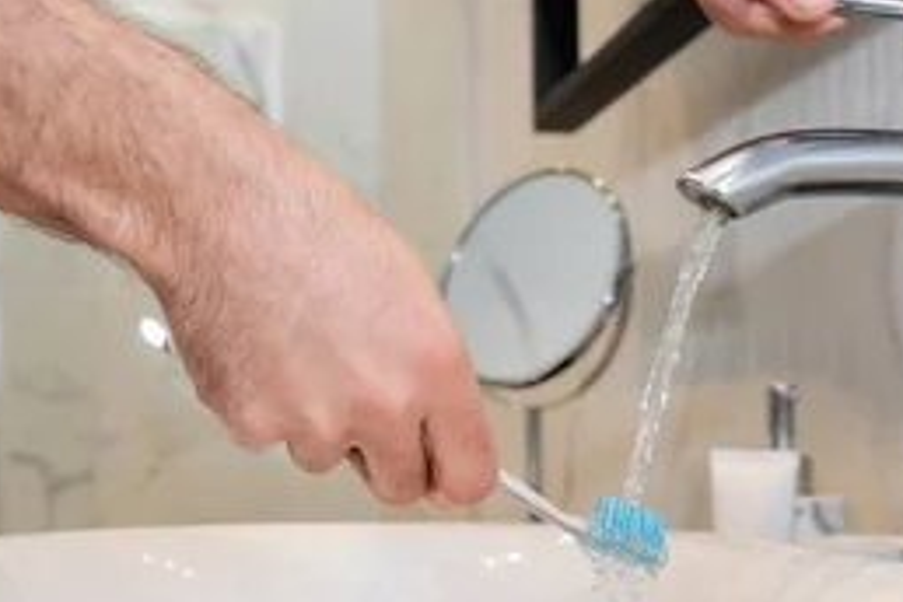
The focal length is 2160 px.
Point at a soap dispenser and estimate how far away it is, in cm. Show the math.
Pixel: (785, 442)
Opposite edges: (771, 383), (820, 537)
Size in pixels = √((820 − 771)² + (537 − 383)²) = 162 px
Actual size ≈ 7.1 cm
Distance from the camera = focal length × actual size / size in pixels = 2160 × 7.1 / 162 = 94.7 cm
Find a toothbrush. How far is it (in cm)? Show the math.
Pixel: (603, 523)
Opposite edges: (141, 327), (659, 551)
Size in pixels = √((659 − 141)² + (551 − 327)²) = 564 px
Actual size ≈ 18.8 cm
Distance from the camera = focal length × actual size / size in pixels = 2160 × 18.8 / 564 = 72.0 cm
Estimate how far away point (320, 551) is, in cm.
80.9
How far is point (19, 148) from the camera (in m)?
0.595
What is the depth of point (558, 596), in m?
0.794
